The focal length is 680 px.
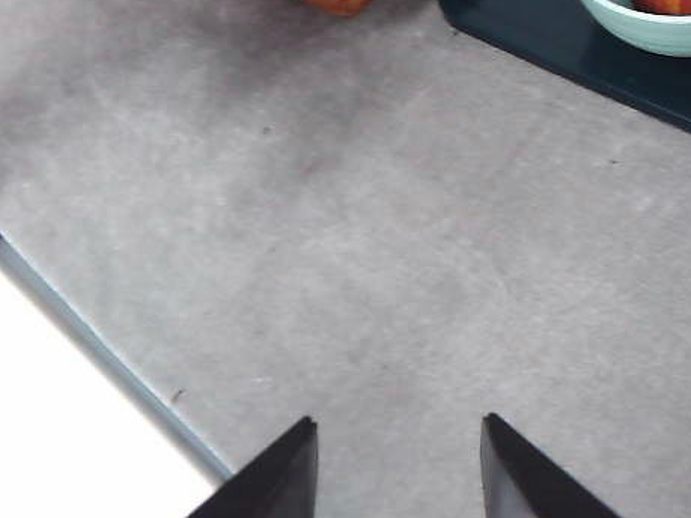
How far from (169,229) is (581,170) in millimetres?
234

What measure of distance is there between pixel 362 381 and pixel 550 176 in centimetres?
13.2

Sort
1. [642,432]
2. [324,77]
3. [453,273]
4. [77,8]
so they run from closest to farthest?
[642,432]
[453,273]
[324,77]
[77,8]

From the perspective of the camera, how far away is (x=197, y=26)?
0.46m

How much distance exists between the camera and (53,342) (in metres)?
0.41

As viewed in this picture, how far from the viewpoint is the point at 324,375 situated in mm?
330

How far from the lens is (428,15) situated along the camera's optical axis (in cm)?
38.3

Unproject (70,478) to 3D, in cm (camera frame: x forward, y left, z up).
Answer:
(36.9, 14.5, -11.6)

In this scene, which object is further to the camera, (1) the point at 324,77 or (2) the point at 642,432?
(1) the point at 324,77

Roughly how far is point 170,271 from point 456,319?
172 mm

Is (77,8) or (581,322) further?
(77,8)

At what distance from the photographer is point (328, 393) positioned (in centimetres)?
32.6

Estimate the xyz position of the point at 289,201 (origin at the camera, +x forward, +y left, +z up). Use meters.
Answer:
(0.377, 0.030, 0.032)

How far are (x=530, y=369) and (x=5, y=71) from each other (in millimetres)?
447

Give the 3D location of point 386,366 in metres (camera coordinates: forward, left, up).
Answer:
(0.318, -0.019, -0.051)

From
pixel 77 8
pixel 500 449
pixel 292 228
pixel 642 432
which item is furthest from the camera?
pixel 77 8

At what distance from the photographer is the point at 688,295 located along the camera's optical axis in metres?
0.27

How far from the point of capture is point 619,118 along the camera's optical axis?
0.31 metres

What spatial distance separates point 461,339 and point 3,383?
0.28 metres

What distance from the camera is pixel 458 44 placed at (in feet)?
1.21

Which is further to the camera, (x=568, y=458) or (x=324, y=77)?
(x=324, y=77)

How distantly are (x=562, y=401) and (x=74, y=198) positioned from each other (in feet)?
1.07

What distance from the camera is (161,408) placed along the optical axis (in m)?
0.37
